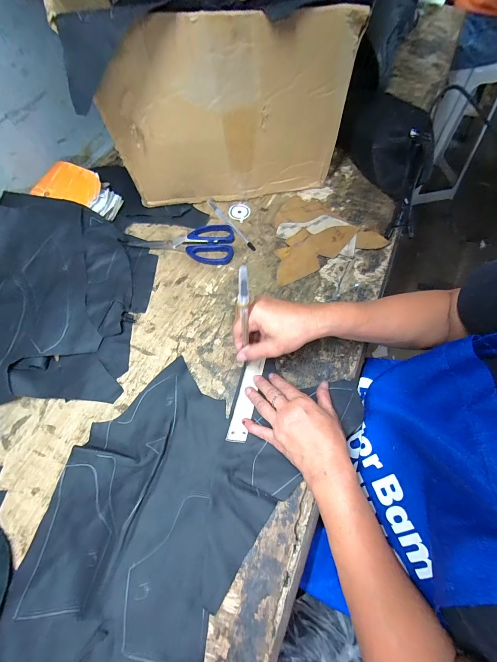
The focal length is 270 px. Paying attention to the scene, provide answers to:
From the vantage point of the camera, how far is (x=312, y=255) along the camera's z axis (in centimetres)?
46.5

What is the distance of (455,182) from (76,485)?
6.828ft

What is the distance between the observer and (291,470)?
0.981 ft

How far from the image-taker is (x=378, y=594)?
19.5 centimetres

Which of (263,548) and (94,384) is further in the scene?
(94,384)

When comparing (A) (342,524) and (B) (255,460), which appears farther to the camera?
(B) (255,460)

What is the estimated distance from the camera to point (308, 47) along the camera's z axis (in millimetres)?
361

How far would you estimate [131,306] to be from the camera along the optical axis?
0.436 m

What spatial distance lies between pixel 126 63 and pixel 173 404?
40.4cm

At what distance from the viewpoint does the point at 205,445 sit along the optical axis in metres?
0.330

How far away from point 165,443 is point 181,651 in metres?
0.195

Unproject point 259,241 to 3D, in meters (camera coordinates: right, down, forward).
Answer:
(0.024, -0.152, 0.493)

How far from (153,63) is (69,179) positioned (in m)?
0.266

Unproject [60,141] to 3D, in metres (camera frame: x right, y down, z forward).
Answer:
(-0.340, -0.339, 0.562)

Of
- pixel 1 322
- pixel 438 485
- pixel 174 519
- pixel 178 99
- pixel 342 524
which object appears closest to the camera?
pixel 438 485

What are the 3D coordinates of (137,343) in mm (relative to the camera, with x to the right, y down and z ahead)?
(-160, 25, 411)

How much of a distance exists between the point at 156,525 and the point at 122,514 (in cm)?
4.2

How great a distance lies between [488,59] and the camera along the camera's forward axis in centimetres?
102.6

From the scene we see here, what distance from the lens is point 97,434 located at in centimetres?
34.6

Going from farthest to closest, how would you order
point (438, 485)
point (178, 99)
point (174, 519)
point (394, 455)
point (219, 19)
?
point (178, 99), point (219, 19), point (174, 519), point (394, 455), point (438, 485)

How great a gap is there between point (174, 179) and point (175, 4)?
0.643 feet

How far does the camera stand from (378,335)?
32.9 centimetres
